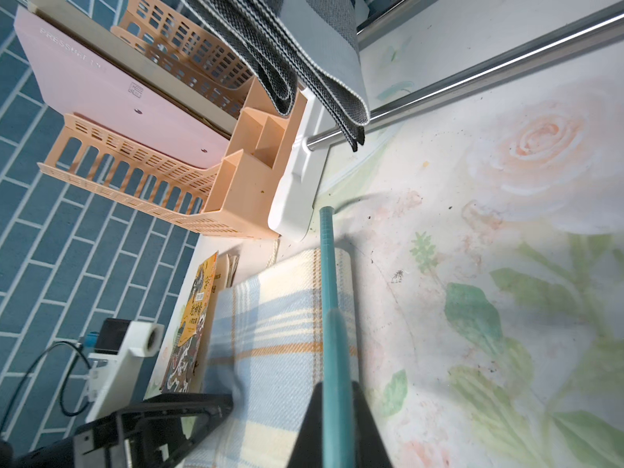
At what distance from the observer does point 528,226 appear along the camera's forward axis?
0.545 feet

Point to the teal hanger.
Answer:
(328, 259)

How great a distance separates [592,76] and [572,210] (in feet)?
0.311

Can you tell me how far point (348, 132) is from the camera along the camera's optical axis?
8.21 inches

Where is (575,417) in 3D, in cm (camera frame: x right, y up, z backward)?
(13.4, -8.7, -12.1)

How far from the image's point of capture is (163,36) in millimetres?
559

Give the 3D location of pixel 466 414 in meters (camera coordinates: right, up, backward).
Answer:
(0.097, -0.105, -0.154)

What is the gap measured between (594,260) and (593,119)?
0.091 metres

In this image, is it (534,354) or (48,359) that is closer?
(534,354)

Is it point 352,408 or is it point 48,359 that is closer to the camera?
point 352,408

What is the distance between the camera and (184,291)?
0.605 metres

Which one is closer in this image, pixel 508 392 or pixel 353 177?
pixel 508 392

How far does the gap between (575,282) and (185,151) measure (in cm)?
48.8

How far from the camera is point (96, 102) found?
383mm

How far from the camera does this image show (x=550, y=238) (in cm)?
15.5

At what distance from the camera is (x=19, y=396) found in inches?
20.35

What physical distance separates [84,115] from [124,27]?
0.708ft

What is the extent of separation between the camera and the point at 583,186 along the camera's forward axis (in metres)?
0.152
